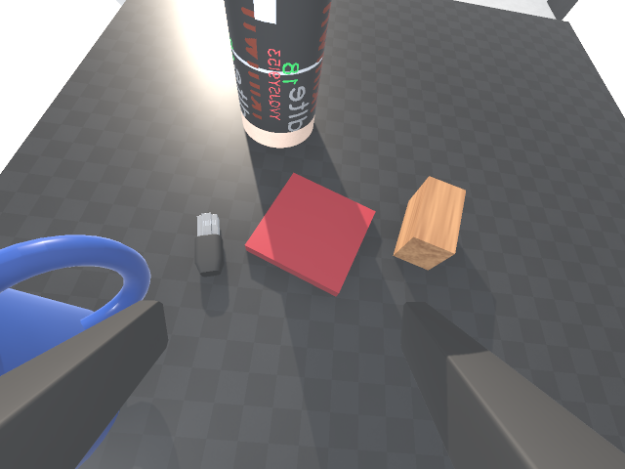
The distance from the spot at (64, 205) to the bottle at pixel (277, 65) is 15.5 cm.
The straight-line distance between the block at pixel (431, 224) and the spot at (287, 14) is 13.0 cm.
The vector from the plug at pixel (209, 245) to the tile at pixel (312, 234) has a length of 6.1 cm.
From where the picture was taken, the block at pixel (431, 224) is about 15.6 cm away.
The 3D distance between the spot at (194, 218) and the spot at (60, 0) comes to 242.2 cm.
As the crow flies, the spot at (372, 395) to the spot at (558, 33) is 46.5 cm.
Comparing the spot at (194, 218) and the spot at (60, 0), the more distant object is the spot at (60, 0).
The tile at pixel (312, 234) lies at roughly 16.9 cm from the camera.
